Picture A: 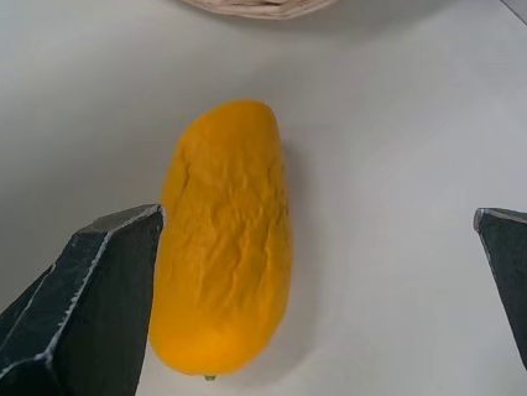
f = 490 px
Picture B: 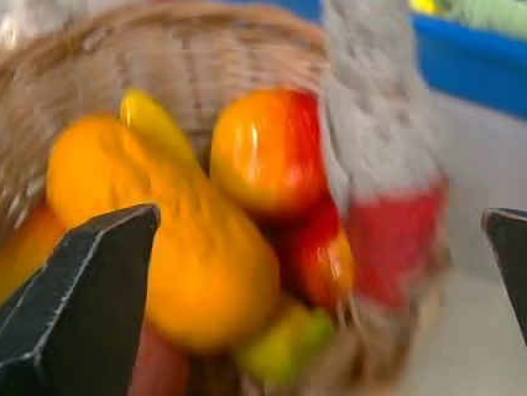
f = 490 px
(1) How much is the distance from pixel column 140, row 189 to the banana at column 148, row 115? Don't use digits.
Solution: Six centimetres.
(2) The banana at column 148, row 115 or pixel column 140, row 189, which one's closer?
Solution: Pixel column 140, row 189.
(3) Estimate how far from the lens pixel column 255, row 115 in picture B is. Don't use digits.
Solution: Twenty-two centimetres.
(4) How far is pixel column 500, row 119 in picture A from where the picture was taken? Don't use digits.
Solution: Twenty-seven centimetres.
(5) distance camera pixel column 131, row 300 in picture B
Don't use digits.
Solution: Nine centimetres.
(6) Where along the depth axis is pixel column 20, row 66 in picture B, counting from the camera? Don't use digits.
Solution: Twenty-one centimetres.
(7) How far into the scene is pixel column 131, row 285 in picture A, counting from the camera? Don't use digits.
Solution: Eight centimetres.
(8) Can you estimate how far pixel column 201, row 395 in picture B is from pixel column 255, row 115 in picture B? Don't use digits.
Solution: Twelve centimetres.
